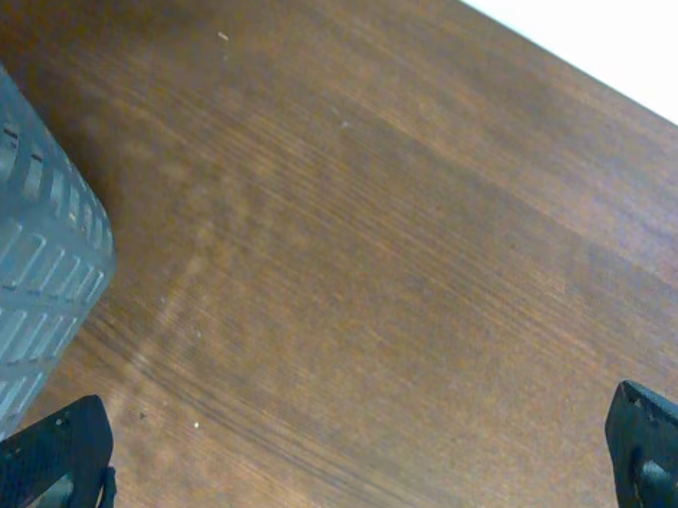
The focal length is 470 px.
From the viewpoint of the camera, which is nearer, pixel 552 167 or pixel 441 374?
pixel 441 374

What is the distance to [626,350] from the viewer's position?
1.210 feet

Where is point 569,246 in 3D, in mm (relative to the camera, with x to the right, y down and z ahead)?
(192, -6, 385)

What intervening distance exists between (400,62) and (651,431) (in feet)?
1.27

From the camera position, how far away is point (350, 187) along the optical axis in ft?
1.24

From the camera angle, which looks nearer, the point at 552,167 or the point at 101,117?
the point at 101,117

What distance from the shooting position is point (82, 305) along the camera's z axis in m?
0.31

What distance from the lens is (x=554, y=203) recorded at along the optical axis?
392 mm

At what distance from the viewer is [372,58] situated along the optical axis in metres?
0.41

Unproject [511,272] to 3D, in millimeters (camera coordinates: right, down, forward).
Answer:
(140, 15, 374)

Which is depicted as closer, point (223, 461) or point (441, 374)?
point (223, 461)

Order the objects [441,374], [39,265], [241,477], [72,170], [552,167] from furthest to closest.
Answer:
[552,167] → [441,374] → [241,477] → [72,170] → [39,265]

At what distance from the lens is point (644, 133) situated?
16.43 inches

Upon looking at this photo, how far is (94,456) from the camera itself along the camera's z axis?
0.09m

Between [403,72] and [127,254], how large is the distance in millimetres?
272

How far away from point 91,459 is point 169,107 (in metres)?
0.34

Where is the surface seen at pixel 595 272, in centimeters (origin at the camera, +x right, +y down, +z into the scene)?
(21.3, 1.6, 38.2)

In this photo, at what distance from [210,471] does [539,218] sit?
0.32 metres

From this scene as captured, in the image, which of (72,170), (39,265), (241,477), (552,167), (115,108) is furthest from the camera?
(552,167)

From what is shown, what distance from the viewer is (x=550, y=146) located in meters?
0.40

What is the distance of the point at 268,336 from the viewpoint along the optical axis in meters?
0.34

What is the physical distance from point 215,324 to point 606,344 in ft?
1.01

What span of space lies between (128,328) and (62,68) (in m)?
0.22
